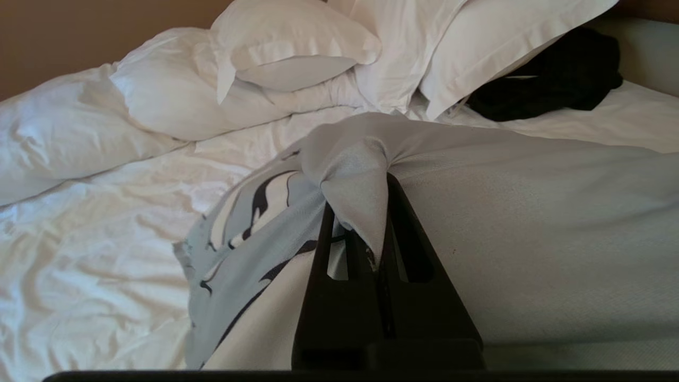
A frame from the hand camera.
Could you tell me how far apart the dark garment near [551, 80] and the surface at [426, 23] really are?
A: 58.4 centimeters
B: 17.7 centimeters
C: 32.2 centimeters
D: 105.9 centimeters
C
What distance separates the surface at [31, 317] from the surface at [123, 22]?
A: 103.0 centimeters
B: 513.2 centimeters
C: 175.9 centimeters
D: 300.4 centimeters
C
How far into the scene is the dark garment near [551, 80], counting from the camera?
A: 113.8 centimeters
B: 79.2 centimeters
B
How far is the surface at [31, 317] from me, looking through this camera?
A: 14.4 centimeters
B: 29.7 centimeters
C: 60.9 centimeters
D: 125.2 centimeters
C
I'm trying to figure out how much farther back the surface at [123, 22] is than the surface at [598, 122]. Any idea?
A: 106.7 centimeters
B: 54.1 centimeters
A
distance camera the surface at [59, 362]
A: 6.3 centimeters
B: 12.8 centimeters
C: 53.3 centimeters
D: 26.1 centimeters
C
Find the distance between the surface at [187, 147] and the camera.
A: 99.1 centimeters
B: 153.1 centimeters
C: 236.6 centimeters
A
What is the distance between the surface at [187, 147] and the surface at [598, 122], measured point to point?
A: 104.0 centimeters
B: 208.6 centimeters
A
